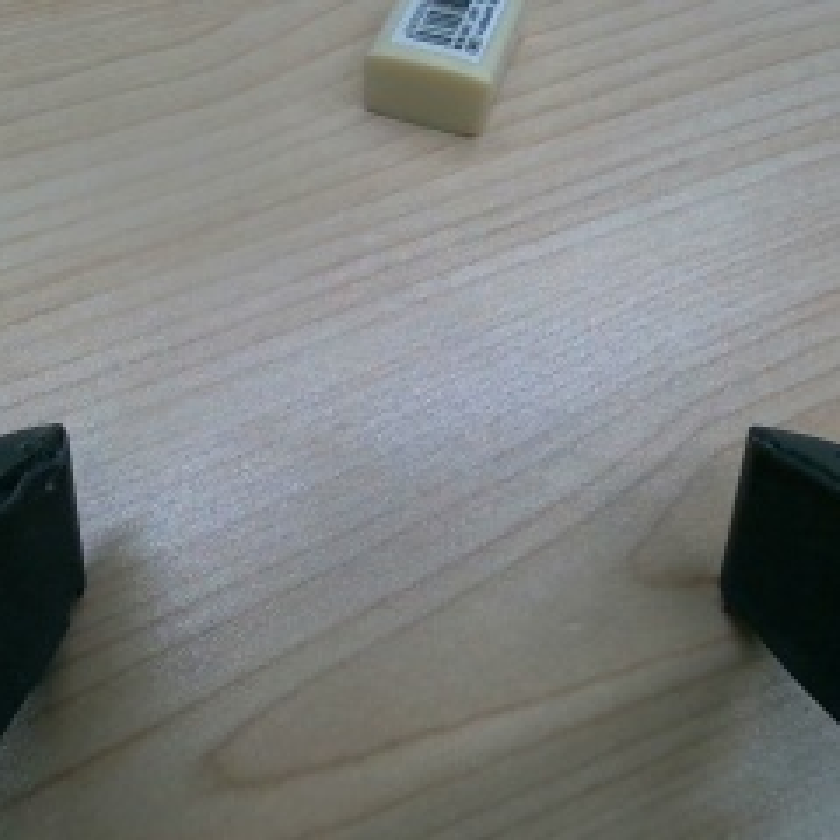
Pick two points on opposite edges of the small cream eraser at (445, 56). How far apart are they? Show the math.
Actual size ≈ 2.2 cm
Endpoints: (378, 39), (500, 70)
Apparent size = √((500 − 378)² + (70 − 39)²) = 126 px
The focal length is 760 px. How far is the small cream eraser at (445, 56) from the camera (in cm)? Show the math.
Distance = focal length × actual size ÷ apparent size = 760 × 2.2 ÷ 126 = 13.3 cm
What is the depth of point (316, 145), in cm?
13.8
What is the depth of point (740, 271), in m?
0.126
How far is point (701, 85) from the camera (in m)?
0.147
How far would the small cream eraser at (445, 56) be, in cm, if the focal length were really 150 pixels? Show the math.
Distance = focal length × actual size ÷ apparent size = 150 × 2.2 ÷ 126 = 2.6 cm
